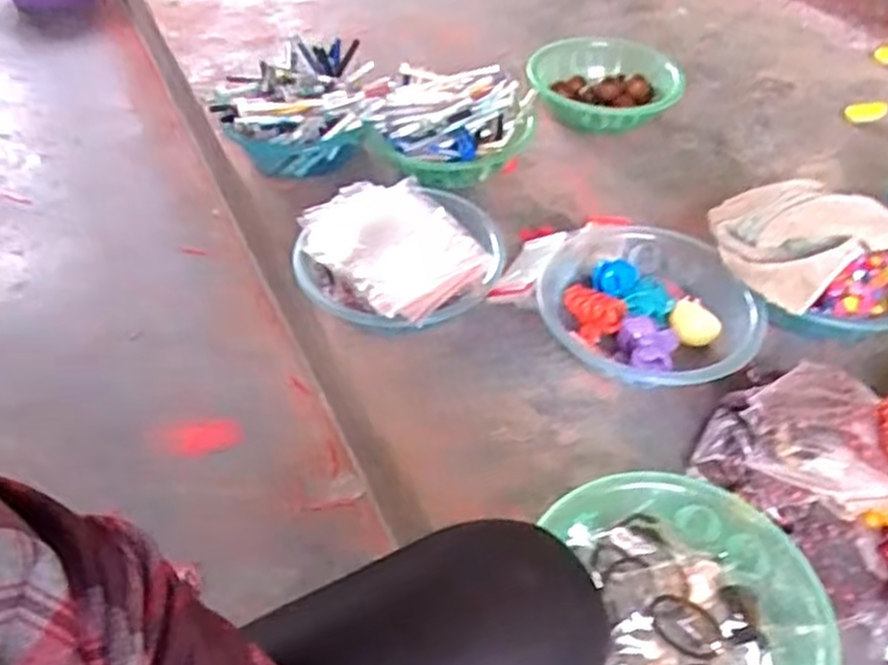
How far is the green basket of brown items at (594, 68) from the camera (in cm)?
119.4
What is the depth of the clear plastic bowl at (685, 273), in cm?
85.8
